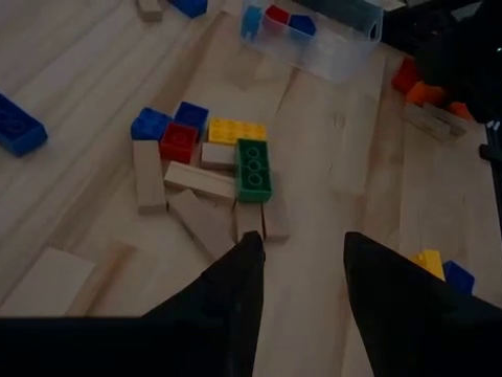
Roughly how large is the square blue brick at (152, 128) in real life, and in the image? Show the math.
Actual size ≈ 3.1 cm
Endpoints: (135, 119), (162, 134)
Size in pixels = √((162 - 135)² + (134 - 119)²) = 31 px
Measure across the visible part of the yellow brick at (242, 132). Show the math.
Actual size ≈ 6.3 cm
Endpoints: (210, 130), (266, 134)
Size in pixels = √((266 - 210)² + (134 - 130)²) = 56 px
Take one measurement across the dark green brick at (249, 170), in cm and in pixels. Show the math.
Actual size ≈ 3.3 cm
Endpoints: (237, 171), (269, 170)
Size in pixels = √((269 - 237)² + (171 - 170)²) = 32 px
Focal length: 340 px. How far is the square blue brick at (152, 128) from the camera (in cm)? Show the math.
Distance from the camera = focal length × actual size / size in pixels = 340 × 3.1 / 31 = 34.0 cm
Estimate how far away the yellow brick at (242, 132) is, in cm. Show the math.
Distance from the camera = focal length × actual size / size in pixels = 340 × 6.3 / 56 = 38.2 cm
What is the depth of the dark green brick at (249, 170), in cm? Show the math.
Distance from the camera = focal length × actual size / size in pixels = 340 × 3.3 / 32 = 35.1 cm
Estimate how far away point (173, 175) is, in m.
0.334
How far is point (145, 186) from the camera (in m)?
0.320
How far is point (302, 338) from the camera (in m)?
0.303
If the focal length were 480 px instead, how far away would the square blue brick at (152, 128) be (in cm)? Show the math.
Distance from the camera = focal length × actual size / size in pixels = 480 × 3.1 / 31 = 48.0 cm
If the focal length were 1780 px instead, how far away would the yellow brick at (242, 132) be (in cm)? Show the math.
Distance from the camera = focal length × actual size / size in pixels = 1780 × 6.3 / 56 = 200.2 cm
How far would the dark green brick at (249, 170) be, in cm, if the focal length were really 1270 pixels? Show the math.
Distance from the camera = focal length × actual size / size in pixels = 1270 × 3.3 / 32 = 131.0 cm
